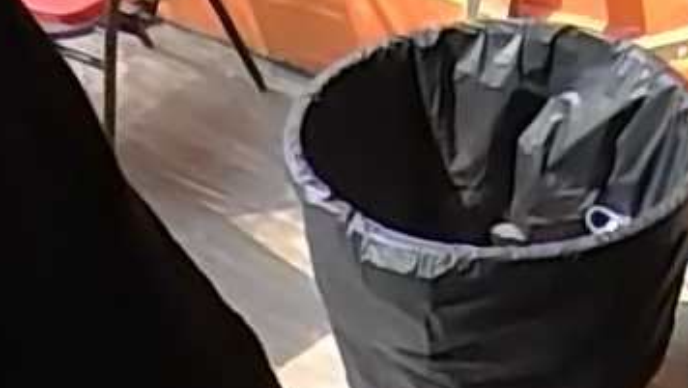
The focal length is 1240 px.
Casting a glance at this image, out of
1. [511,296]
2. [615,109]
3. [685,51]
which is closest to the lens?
[511,296]

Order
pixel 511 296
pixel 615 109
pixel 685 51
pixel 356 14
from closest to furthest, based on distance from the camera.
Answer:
pixel 511 296 → pixel 615 109 → pixel 685 51 → pixel 356 14

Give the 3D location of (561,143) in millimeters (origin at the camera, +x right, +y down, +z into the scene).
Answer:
(316, -73, 1798)

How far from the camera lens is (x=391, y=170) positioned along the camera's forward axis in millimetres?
1805

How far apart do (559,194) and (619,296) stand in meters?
0.338

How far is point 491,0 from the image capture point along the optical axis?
2121 mm

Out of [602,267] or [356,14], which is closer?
[602,267]

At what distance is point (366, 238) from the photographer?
1.416 meters

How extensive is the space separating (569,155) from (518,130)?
8.5 centimetres

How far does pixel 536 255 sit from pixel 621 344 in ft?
0.753

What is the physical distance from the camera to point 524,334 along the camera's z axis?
1.477 m

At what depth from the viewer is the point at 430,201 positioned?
1806 mm

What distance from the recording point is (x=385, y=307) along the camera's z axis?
146.9cm

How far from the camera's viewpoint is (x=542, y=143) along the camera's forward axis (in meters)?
1.799

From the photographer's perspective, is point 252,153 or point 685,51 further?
point 252,153

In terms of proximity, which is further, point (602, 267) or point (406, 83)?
point (406, 83)

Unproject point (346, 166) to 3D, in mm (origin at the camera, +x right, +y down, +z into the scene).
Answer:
(4, -40, 1818)

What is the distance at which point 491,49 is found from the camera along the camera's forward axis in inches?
68.62

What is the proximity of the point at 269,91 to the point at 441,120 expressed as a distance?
82.5 centimetres

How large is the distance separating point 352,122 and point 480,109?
0.602ft

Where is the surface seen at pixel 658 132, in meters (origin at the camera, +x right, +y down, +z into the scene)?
(0.436, -0.086, 1.716)

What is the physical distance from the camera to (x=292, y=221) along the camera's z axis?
2370 mm

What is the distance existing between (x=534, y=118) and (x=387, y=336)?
43.0cm
